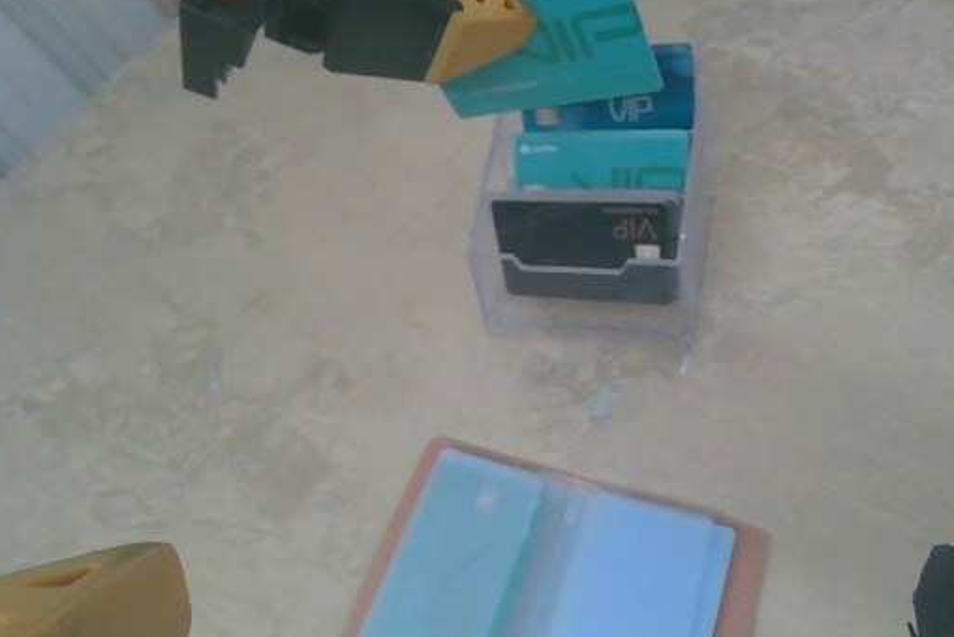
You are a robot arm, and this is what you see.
Operator: How far do the fingertips need to slide left or right to match up with the pale card at [468, 566]?
Robot: I'd say 0.036 m to the left.
Operator: How far do the fingertips need to slide left or right to match up with the teal card at [562, 40]?
Robot: I'd say 0.002 m to the right.
Operator: Along the viewing direction, how far away is the teal card at [562, 40]?
Robot: Around 0.258 m.
Operator: What forward distance along the approach axis separates the fingertips from the pale card at [468, 566]?
Robot: I'd say 0.162 m.
Operator: How far above or below the gripper's pointing line is the teal card at [562, 40] in the wrist camera image?
Robot: 0.041 m up.
